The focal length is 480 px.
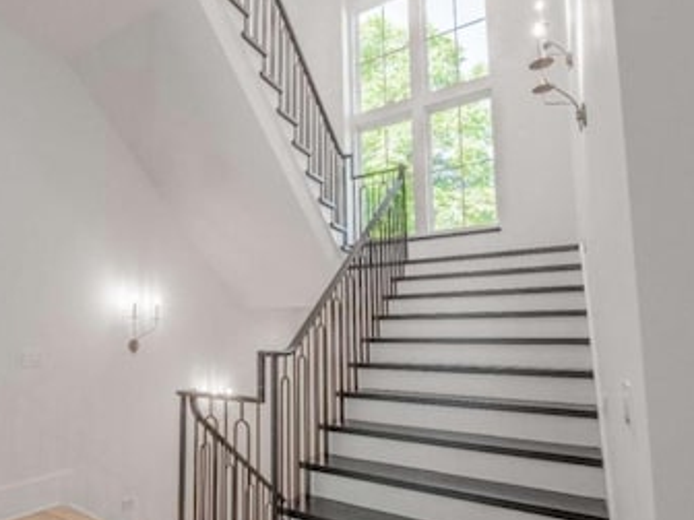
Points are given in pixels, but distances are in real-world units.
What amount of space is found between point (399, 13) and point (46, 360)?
660 centimetres

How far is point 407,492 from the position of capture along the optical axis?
99.2 inches

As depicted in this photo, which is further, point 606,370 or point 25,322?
point 25,322

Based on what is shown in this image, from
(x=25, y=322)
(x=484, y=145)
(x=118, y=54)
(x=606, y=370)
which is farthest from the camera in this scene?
(x=484, y=145)

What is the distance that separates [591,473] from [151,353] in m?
3.30

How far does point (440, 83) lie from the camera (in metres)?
6.87

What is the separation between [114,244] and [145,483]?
215 cm

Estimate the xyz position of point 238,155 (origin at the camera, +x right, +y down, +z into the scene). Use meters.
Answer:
(-0.93, -0.84, 3.87)

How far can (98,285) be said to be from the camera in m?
3.48

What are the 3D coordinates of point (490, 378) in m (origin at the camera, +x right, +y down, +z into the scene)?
(0.82, 0.76, 3.21)

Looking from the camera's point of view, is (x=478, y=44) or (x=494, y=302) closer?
(x=494, y=302)

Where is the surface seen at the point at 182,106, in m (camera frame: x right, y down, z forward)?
(-1.33, -1.21, 3.66)

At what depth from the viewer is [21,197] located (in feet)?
9.60

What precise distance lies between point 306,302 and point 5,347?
2.95 meters

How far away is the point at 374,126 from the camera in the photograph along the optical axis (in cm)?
714

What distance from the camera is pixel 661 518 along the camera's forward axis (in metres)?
1.08

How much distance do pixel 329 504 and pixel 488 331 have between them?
5.81 ft

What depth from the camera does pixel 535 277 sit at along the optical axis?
4.30 metres

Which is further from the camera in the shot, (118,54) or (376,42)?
(376,42)

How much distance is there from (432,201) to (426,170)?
1.36 ft

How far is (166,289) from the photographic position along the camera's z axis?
4.28 m

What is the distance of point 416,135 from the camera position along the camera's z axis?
6.76 m

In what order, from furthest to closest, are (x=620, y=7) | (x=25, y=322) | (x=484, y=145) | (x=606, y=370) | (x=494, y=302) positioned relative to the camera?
(x=484, y=145) > (x=494, y=302) > (x=25, y=322) > (x=606, y=370) > (x=620, y=7)
